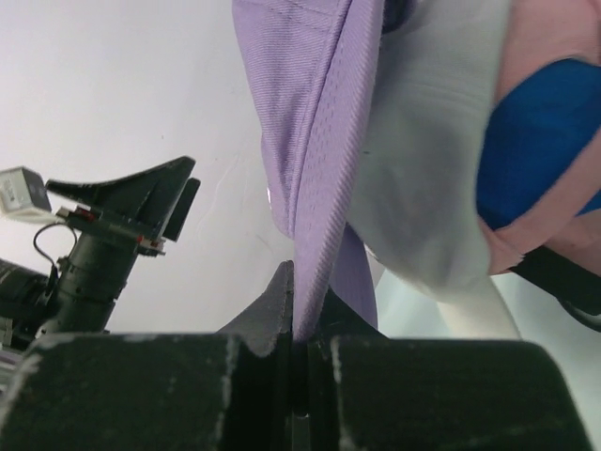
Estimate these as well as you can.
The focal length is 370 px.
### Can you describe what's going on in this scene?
A black gripper in the foreground is pinching a piece of purple fabric that hangs down from above. Behind it are more cloth-like items in grey, pink and blue, and a dark robot arm with its own gripper stands to the left. The background is a plain, pale surface.

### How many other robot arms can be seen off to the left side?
There is one robot arm on the left.

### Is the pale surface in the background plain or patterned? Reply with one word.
Plain

### distance camera the spot at column 534, row 158
I need it in centimetres. Digits only.
15.9

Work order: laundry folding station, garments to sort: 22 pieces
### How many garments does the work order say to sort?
22 pieces

### So how far is the spot at column 534, row 158 from pixel column 118, row 378, in centimetres? Digits only.
17.8

